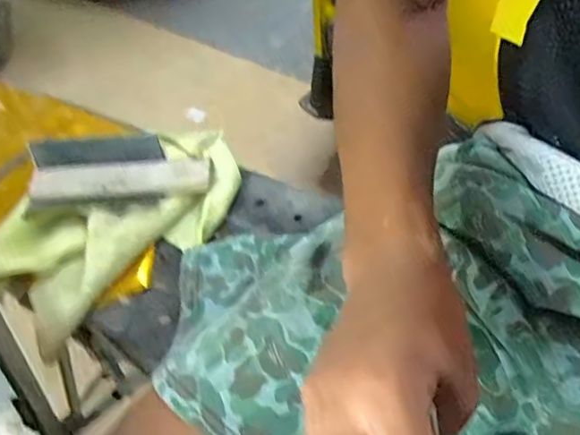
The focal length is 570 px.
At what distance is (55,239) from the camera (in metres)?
0.614

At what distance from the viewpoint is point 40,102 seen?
0.797m

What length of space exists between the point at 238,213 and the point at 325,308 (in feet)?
0.869

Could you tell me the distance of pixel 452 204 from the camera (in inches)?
15.96

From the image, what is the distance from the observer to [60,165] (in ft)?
2.173

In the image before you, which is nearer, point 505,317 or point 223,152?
point 505,317

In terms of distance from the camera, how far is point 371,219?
1.026 ft

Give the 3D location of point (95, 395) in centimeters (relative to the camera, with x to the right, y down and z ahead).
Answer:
(-39.4, 36.0, 118.1)

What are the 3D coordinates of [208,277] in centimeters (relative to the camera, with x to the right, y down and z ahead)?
(-7.9, 5.8, 55.8)

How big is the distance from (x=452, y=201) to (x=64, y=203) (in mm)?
432

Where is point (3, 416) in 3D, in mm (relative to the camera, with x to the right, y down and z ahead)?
(-598, 416, 1229)

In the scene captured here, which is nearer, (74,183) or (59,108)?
(74,183)

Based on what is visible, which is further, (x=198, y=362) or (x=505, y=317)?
(x=198, y=362)

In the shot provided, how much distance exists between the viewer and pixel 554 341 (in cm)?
34.4

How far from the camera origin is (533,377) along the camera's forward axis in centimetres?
35.8

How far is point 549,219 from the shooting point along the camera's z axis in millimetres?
366

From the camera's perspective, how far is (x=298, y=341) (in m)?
0.394

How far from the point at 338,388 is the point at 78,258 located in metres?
0.442

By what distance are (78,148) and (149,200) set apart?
0.100 m

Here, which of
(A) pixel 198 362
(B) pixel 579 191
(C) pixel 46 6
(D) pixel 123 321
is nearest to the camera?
(B) pixel 579 191

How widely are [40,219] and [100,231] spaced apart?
3.27 inches

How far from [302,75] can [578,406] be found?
216.2 centimetres

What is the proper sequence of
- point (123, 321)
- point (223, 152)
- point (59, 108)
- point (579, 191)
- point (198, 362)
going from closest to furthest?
1. point (579, 191)
2. point (198, 362)
3. point (123, 321)
4. point (223, 152)
5. point (59, 108)
